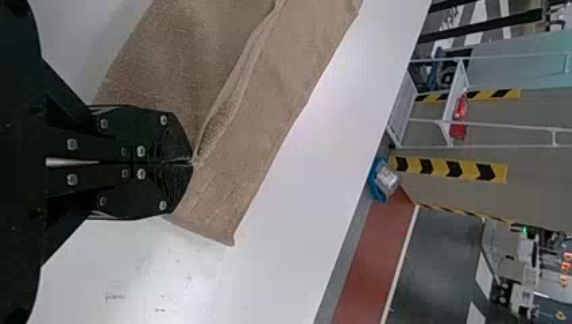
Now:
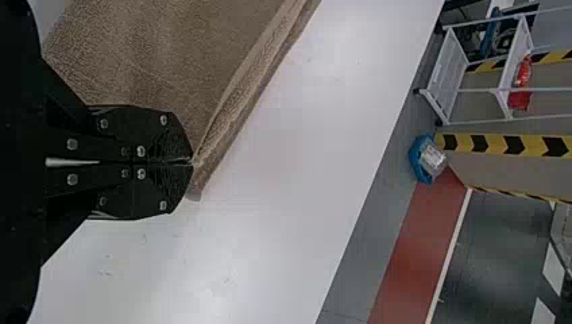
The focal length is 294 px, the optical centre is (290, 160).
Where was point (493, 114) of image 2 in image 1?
[437, 141]
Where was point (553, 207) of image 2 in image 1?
[484, 221]
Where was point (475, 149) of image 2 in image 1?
[423, 171]
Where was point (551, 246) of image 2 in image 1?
[482, 255]
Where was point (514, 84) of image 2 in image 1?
[454, 117]
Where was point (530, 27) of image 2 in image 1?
[466, 69]
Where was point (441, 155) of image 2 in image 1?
[394, 176]
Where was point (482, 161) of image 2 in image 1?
[428, 182]
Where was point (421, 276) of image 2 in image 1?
[375, 287]
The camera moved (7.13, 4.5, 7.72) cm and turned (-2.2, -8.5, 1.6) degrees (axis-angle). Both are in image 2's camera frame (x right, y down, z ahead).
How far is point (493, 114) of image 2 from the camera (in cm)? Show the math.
In image 1: (437, 141)
Lens distortion: small
Corrected for the turn = (437, 141) rotated by (2.2, 8.5, -1.6) degrees = (496, 122)
Disparity in y = 122 − 114 = 8 px, too small to triangulate
Depth ≈ 191.5 cm
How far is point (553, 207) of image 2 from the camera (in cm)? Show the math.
In image 1: (484, 221)
Lens distortion: small
Corrected for the turn = (484, 221) rotated by (2.2, 8.5, -1.6) degrees = (554, 209)
Disparity in y = 209 − 207 = 2 px, too small to triangulate
Depth ≈ 494.2 cm
